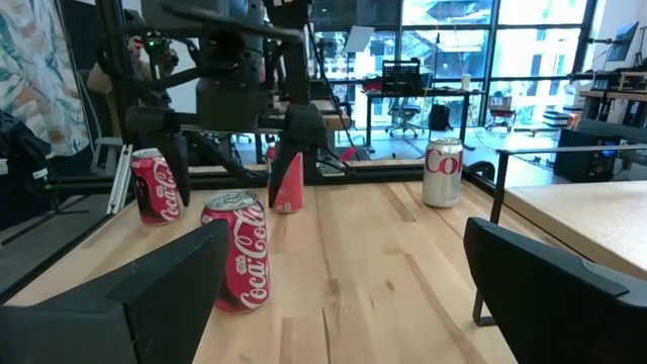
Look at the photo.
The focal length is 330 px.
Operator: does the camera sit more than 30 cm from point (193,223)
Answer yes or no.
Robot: Yes.
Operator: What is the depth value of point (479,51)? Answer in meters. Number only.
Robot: 4.254
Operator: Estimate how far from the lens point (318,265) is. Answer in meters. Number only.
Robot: 0.455
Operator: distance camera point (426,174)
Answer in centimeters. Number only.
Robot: 62.7
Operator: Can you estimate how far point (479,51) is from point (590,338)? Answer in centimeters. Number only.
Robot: 494.4
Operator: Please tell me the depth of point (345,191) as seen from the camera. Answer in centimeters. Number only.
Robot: 72.5
